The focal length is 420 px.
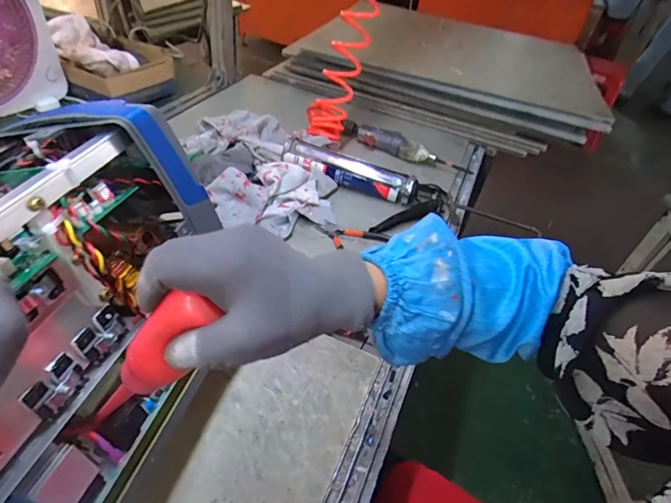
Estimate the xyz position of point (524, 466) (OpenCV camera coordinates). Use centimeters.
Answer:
(56.4, 64.1, 126.4)

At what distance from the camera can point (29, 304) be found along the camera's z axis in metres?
0.272

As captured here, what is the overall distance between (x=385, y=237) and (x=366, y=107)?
58.8 cm

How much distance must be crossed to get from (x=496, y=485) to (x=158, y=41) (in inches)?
63.11

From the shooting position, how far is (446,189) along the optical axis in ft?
3.020

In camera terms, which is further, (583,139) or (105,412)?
(583,139)

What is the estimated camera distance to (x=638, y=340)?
0.883 feet

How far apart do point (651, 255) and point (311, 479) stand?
940 mm

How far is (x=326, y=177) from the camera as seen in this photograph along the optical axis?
30.55 inches

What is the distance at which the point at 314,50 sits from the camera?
3.460ft

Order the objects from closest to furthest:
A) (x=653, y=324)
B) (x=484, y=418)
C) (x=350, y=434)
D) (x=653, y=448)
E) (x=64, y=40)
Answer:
1. (x=653, y=324)
2. (x=653, y=448)
3. (x=350, y=434)
4. (x=64, y=40)
5. (x=484, y=418)

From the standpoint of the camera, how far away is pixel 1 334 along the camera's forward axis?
0.202 metres

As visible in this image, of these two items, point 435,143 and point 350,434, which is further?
point 435,143

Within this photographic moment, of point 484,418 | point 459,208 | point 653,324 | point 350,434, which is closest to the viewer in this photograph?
point 653,324

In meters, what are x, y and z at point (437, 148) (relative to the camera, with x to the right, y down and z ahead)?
(0.273, -0.277, 1.134)

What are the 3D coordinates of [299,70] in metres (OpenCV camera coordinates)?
(-0.096, -0.482, 1.129)

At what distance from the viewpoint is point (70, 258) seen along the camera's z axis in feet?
0.948

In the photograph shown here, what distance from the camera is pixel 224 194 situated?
2.241 ft

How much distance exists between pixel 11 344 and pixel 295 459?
29.9 centimetres

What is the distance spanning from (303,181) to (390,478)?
505 millimetres

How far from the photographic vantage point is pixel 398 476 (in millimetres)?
659

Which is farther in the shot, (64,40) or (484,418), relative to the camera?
(484,418)

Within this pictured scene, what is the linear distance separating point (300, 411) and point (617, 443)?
29.1cm
